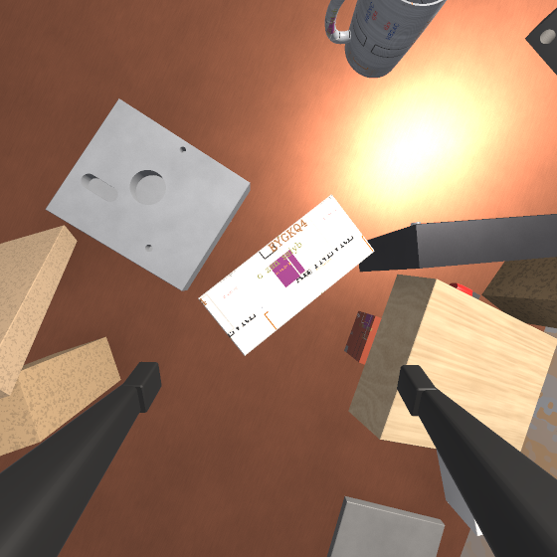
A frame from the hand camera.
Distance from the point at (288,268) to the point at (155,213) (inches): 5.6in
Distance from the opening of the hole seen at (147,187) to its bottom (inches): 0.6in
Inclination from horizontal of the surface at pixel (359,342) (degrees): 90 degrees
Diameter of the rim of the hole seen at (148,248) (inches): 0.3in
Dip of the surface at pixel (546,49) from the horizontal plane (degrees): 90 degrees
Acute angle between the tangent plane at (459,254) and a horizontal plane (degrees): 0 degrees
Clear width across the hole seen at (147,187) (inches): 1.3in
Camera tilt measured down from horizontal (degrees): 85 degrees
